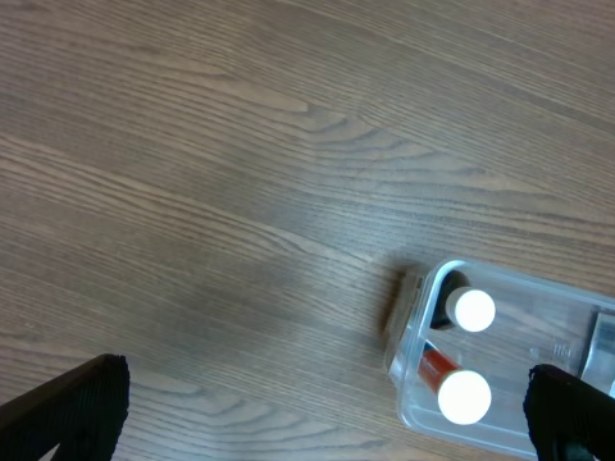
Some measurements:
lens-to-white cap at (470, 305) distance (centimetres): 29.0
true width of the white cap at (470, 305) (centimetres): 3.4
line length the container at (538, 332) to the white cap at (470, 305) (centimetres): 17.7
